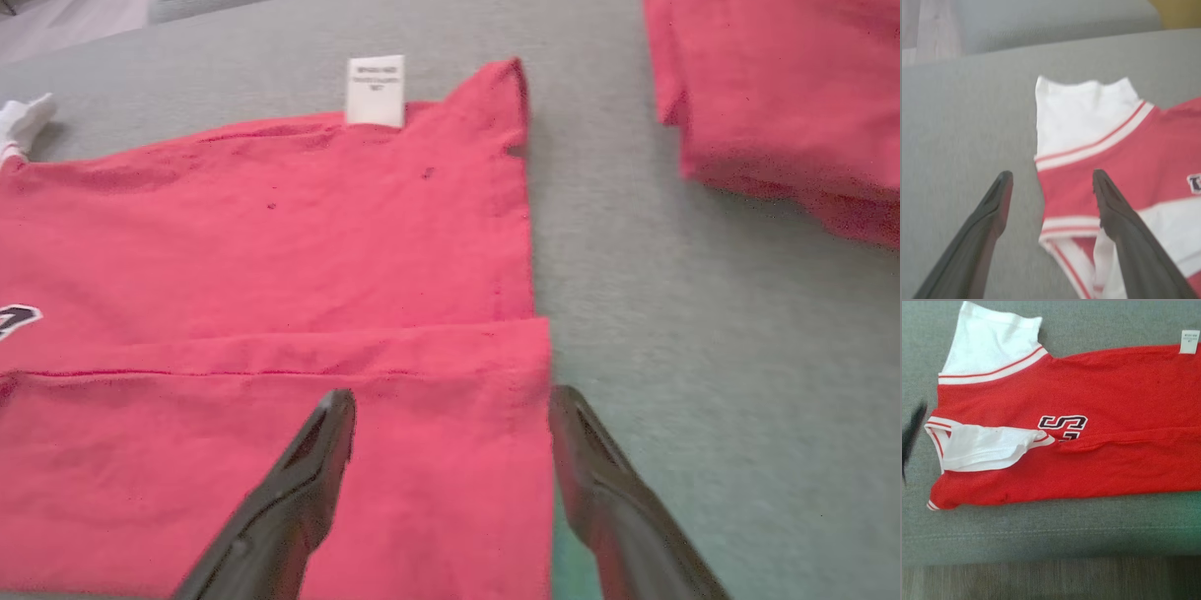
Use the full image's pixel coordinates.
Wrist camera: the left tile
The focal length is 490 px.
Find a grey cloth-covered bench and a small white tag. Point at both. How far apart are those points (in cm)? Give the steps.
Grey cloth-covered bench: at (797, 360), depth ≈ 14.9 cm
Small white tag: at (375, 90), depth ≈ 22.9 cm
Gap in the image plane ≈ 18.6 cm
Depth gap = 22.9 − 14.9 = 8.0 cm
Distance = √(gap in the image plane² + depth gap²) = √(18.6² + 8.0²) = 20.2 cm
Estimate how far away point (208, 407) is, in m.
0.163
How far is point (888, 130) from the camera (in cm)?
14.0
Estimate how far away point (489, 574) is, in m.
0.128
